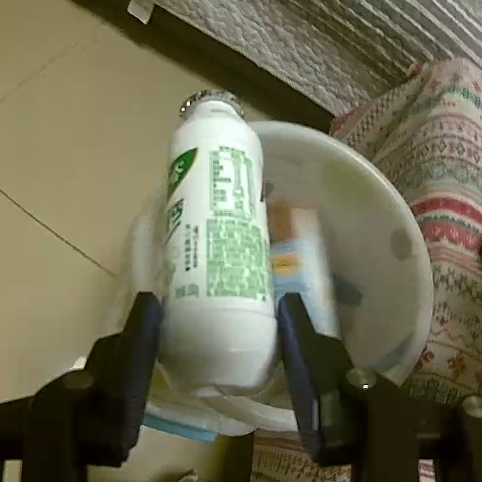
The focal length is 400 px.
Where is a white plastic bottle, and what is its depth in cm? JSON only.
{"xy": [215, 253], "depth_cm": 11.5}
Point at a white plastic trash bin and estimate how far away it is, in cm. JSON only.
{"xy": [396, 214], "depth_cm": 24.8}
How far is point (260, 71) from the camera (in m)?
0.58
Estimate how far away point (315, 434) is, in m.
0.07
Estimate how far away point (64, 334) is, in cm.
42.9
